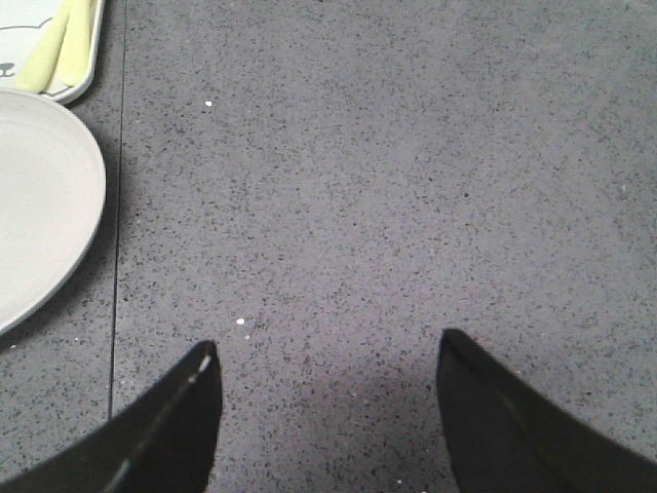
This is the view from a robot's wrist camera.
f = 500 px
In this picture, how far from the camera is the spot at (525, 169) in cm? Just the number.
Answer:
36.6
Is the spot at (632, 215) nearer to the point the photo was taken from than the spot at (391, 433)? Yes or no?
Answer:
No.
By what amount is the spot at (308, 430) deeper than the spot at (118, 450) in cm? Just the number.
Answer:
20.1
How far is the spot at (113, 186) from where the picture was taken in cm? Just the number.
Answer:
34.6
Can you tell how far the spot at (547, 224) is from the camera in cm? Just the number.
Answer:
34.4
Can you measure the spot at (632, 215) to the spot at (391, 433) in cm? Just the number.
Answer:
22.6
